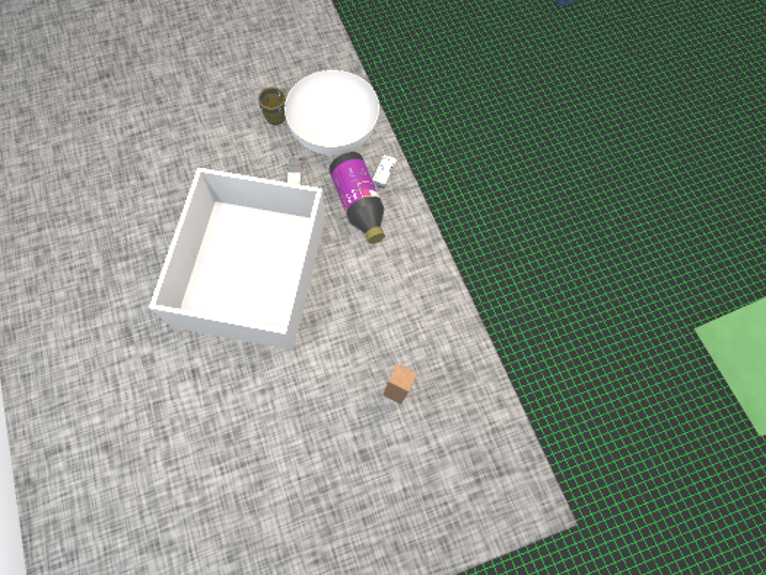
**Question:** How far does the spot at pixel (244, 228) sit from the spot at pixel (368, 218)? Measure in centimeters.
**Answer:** 22

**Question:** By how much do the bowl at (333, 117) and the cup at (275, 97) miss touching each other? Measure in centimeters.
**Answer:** 1

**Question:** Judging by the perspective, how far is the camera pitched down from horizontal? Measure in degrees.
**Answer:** 67

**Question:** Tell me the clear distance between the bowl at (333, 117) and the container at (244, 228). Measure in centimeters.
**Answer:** 10

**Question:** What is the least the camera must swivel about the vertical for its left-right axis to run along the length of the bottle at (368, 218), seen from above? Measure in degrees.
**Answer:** 69

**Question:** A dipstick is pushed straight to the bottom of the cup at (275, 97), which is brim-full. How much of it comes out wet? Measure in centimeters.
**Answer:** 4

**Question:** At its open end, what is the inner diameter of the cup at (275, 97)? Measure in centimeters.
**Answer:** 4

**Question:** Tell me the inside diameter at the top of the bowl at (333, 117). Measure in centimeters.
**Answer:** 16

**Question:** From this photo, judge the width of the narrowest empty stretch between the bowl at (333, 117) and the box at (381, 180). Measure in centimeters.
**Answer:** 4

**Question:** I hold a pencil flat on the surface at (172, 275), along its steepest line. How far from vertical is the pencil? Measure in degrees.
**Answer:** 1

